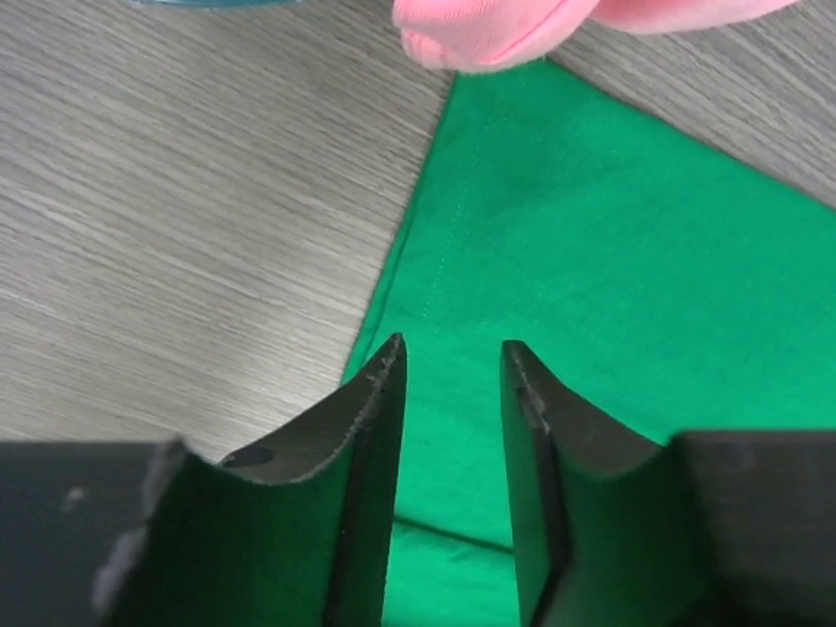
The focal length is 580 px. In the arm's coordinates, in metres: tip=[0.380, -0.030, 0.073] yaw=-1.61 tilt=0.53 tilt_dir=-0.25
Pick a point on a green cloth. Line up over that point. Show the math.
Green cloth: at (681, 286)
Spot straight below the gripper: (437, 270)
Gap right in the image ≈ 0.093 m
Gap up in the image ≈ -0.009 m
Image right, in the arm's axes = (cos(yaw), sin(yaw)) = (cos(-1.61), sin(-1.61)) = (-0.039, -0.999)
Image up, in the arm's axes = (-sin(yaw), cos(yaw)) = (0.999, -0.039)
Move = gap right × image right + gap up × image up = 0.093 × (-0.039, -0.999) + (-0.009) × (0.999, -0.039) = (-0.013, -0.093) m
Target = tip + move = (0.380, -0.030) + (-0.013, -0.093) = (0.367, -0.123) m
Distance to move = √((-0.013)² + (-0.093)²) = 0.094 m
Already lined up (within 0.02 m)? 0.094 ≥ 0.02, so no
